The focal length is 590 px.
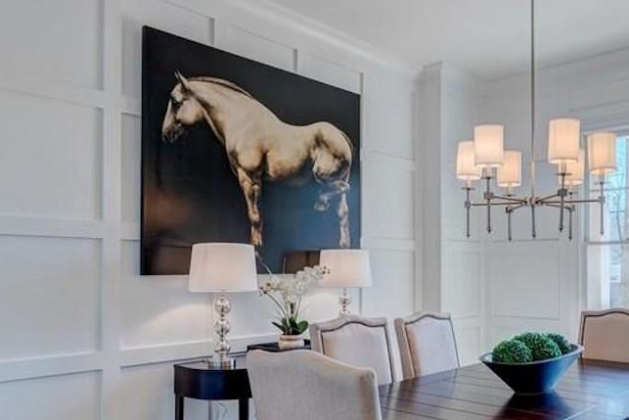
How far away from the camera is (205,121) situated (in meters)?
3.58

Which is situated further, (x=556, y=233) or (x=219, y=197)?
(x=556, y=233)

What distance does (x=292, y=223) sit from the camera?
393 cm

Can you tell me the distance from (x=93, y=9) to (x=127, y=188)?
0.90 m

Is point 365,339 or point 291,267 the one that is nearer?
point 365,339

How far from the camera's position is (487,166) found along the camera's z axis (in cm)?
262

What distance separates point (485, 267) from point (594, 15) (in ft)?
7.32

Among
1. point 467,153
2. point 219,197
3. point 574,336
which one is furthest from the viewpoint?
point 574,336

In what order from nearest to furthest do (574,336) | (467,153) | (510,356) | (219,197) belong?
(510,356), (467,153), (219,197), (574,336)

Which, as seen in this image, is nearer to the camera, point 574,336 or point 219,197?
point 219,197

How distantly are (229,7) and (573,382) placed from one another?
2.89 m

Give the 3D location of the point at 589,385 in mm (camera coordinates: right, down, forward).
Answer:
(1201, 765, 2385)

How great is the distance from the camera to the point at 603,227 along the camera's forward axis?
4365 mm

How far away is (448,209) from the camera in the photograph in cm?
484

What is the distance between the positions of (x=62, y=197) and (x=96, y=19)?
3.03ft

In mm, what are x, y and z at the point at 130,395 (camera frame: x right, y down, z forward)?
(-941, 979, 3228)

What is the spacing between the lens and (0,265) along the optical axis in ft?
9.56

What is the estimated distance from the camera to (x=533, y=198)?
2656 mm

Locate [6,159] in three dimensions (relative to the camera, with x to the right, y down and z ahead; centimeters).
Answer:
(-136, -21, 298)

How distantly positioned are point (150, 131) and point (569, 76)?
127 inches

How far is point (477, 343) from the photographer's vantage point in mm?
4989

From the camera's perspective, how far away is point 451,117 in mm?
4988

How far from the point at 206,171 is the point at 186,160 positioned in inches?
5.2
